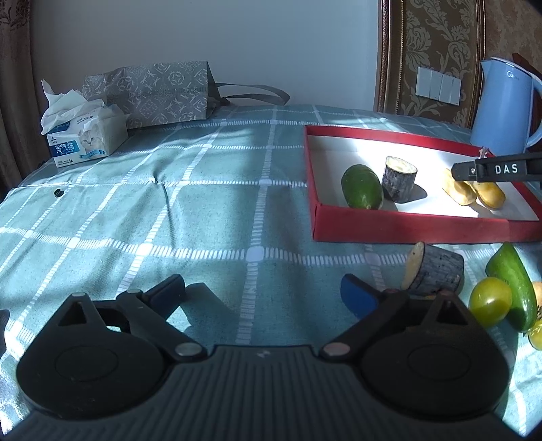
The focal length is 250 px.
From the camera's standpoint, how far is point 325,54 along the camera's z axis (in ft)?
1.887

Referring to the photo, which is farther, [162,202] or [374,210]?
[162,202]

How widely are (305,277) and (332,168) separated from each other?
15.8 cm

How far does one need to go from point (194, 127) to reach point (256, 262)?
34.4cm

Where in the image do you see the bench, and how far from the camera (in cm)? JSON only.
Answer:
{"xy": [190, 210], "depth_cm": 22.6}

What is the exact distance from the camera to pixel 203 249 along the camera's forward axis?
18.7 centimetres

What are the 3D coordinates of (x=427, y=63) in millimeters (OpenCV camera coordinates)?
(472, -435, 511)

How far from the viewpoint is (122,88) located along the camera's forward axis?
39.9 cm

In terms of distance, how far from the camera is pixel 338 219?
17.2cm

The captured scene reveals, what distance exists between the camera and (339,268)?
169 millimetres

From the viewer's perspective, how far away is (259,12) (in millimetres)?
524

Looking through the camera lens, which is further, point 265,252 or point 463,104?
point 463,104

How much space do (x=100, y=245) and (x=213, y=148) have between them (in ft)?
0.693

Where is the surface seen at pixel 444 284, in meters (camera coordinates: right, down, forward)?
(0.112, 0.042, 0.122)

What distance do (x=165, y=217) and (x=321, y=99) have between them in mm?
601

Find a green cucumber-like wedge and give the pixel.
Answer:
(512, 285)

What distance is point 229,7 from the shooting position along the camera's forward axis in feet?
1.706

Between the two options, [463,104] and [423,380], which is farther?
[463,104]

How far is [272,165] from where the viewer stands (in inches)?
11.58
